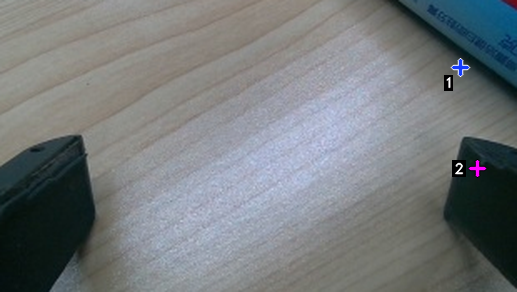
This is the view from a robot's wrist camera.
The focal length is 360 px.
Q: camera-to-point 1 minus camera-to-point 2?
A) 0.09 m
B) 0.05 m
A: B
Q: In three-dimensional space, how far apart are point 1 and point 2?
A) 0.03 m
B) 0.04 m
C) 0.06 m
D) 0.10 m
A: C
